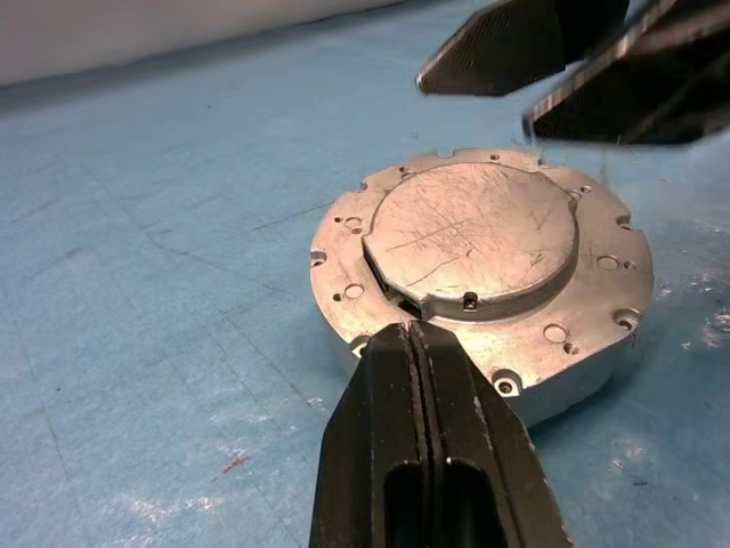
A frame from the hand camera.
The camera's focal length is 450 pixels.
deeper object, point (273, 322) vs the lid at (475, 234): point (273, 322)
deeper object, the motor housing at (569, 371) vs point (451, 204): point (451, 204)
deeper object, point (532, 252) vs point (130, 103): point (130, 103)
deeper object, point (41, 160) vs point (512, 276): point (41, 160)
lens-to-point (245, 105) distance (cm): 34
